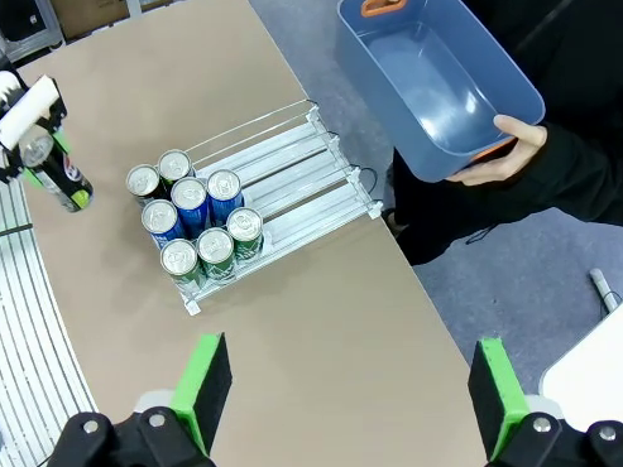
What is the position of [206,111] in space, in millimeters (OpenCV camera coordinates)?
(-208, -238, 856)

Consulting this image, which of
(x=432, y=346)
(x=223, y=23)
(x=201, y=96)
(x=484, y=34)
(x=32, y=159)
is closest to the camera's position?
(x=32, y=159)

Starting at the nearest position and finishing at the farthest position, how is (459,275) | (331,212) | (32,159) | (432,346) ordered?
(32,159) → (432,346) → (331,212) → (459,275)

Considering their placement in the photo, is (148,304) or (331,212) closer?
(148,304)

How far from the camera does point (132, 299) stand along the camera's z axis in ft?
2.38

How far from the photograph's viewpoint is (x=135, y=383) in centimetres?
68.1

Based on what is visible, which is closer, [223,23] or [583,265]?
[223,23]

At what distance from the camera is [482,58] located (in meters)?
0.60

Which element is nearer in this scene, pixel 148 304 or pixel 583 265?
pixel 148 304

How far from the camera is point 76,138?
31.81 inches

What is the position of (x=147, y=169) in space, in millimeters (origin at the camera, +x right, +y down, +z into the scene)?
(-256, -97, 669)

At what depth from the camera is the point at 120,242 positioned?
0.75 metres

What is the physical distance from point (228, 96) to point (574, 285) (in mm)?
1750

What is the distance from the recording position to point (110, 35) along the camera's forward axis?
0.90 meters

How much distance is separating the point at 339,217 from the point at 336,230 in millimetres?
23

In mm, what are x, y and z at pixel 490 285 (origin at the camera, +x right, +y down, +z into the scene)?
(747, 223, 1790)

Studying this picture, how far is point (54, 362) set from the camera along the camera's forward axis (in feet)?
2.58

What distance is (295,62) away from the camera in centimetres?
201.5

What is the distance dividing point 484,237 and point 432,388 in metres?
1.27

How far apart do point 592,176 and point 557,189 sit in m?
0.06

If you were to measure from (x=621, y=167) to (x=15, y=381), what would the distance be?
116.2 cm

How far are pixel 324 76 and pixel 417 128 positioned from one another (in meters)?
1.58

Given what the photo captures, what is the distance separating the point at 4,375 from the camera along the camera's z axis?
76.1 centimetres
